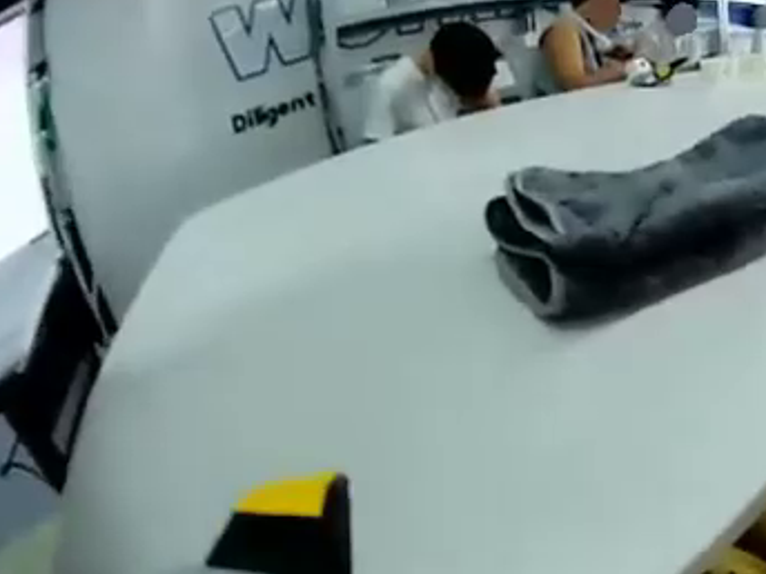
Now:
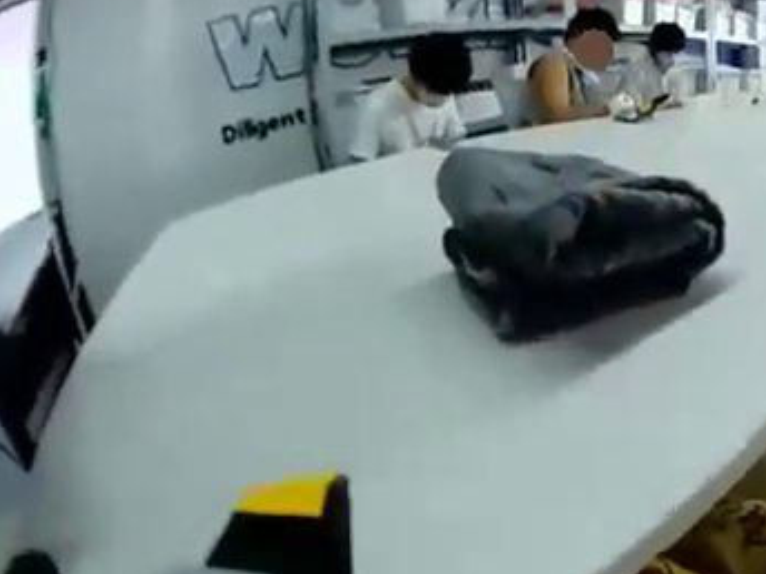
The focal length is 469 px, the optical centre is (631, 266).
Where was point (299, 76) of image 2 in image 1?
[306, 60]
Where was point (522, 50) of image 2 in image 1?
[531, 18]
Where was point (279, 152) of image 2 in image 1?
[291, 137]
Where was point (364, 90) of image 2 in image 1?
[373, 68]
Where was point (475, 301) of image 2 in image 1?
[516, 281]
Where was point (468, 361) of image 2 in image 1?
[512, 347]
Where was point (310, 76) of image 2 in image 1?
[318, 59]
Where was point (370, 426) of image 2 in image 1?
[414, 423]
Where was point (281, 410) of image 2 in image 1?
[316, 411]
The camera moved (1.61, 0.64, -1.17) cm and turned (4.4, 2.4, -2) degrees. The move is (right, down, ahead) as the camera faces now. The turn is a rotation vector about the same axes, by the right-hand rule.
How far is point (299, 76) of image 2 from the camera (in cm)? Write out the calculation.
In image 1: (306, 60)
Lens distortion: too large to triangulate
Estimated depth ≈ 202.1 cm
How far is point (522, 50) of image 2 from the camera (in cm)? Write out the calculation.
In image 1: (531, 18)
Lens distortion: too large to triangulate
Estimated depth ≈ 297.9 cm
